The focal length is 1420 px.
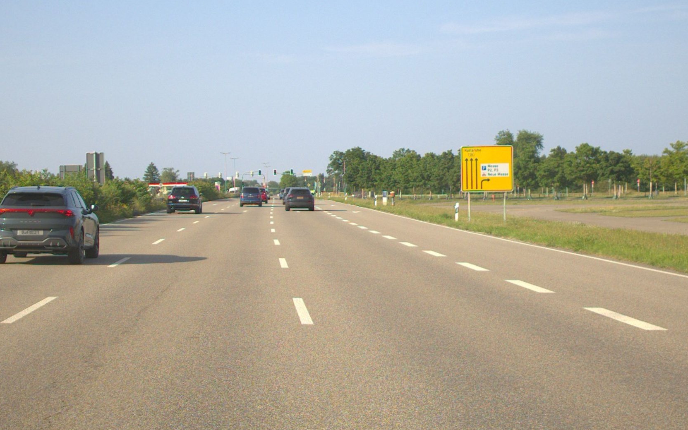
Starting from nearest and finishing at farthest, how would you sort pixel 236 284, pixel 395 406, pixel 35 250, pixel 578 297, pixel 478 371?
pixel 395 406 < pixel 478 371 < pixel 578 297 < pixel 236 284 < pixel 35 250

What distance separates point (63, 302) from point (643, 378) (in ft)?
31.4

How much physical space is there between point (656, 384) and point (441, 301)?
8.49 m

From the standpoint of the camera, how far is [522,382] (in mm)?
11543

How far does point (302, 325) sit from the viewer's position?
637 inches

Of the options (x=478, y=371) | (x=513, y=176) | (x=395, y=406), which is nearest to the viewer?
(x=395, y=406)

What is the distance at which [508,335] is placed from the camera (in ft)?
50.2

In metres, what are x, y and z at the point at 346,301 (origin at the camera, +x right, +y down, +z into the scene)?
(0.03, 1.19, 19.75)

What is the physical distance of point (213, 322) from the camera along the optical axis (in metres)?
16.5

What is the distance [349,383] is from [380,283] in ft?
40.9

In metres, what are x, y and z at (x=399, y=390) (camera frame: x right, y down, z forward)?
(0.43, 1.34, 10.93)

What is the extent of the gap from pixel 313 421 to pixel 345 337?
17.8 ft

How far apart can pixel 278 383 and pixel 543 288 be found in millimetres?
12066

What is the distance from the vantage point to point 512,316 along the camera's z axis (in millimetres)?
17688

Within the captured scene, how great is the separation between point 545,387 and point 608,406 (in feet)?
3.38

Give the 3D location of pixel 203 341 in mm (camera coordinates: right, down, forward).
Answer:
(-1428, 1278, 14387)

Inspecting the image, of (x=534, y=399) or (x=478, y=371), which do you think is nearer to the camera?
(x=534, y=399)

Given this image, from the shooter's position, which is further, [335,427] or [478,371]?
[478,371]

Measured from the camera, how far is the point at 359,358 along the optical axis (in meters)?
13.1

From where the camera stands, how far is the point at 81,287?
21622 mm

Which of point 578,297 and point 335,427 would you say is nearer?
point 335,427

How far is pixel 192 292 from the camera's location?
69.0 ft

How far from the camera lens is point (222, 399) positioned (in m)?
10.4
